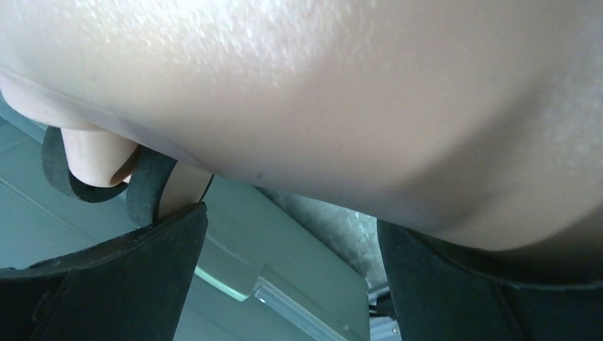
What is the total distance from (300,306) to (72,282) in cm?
24.1

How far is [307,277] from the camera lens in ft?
1.022

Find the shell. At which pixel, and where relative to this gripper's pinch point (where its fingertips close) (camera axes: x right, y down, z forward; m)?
[342, 92], offset (0.013, -0.031, -0.097)

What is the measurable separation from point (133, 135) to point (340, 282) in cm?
30.8

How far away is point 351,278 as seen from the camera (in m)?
0.367

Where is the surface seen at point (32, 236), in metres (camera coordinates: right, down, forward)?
(-0.181, 0.043, 0.204)

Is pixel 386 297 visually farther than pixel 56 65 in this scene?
Yes

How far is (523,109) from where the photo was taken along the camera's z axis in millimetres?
46

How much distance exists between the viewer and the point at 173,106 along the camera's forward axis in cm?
6.5

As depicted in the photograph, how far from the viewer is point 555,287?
0.148 ft

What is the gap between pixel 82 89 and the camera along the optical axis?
7.1 cm

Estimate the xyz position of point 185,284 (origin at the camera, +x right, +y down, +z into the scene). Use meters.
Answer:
(-0.048, 0.047, 0.128)

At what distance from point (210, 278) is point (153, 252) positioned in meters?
0.145

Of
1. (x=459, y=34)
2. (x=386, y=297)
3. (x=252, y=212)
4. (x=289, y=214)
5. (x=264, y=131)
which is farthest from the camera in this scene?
(x=386, y=297)

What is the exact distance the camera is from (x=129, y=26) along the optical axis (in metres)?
0.055

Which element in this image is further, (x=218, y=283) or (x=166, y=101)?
(x=218, y=283)

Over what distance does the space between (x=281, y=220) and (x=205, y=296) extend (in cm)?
11.7

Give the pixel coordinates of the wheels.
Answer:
(92, 160)

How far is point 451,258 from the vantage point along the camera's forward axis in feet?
0.260
